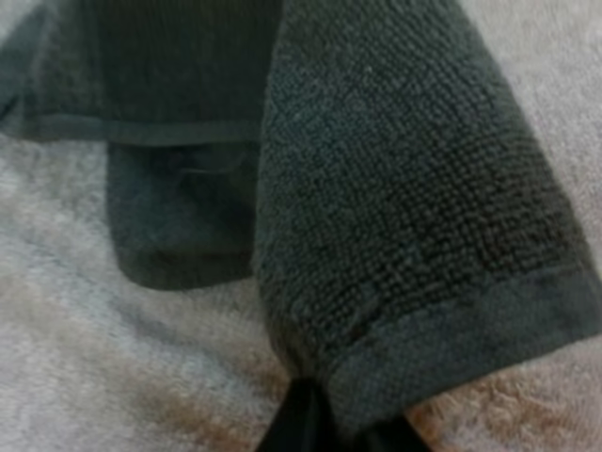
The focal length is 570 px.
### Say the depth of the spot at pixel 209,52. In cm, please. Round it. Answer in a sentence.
In camera coordinates, the spot at pixel 209,52 has a depth of 20cm.

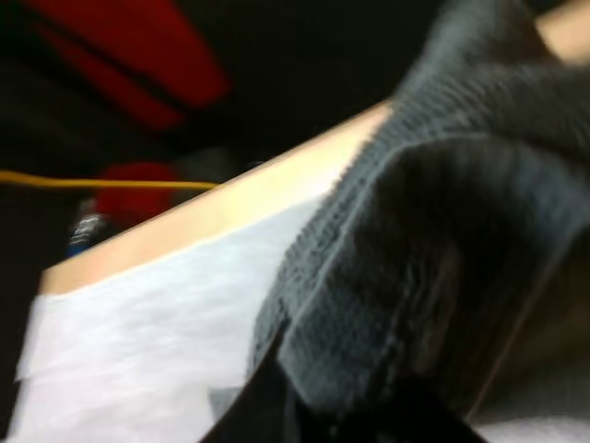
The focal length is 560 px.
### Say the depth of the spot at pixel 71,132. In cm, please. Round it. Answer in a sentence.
In camera coordinates, the spot at pixel 71,132 has a depth of 134cm.

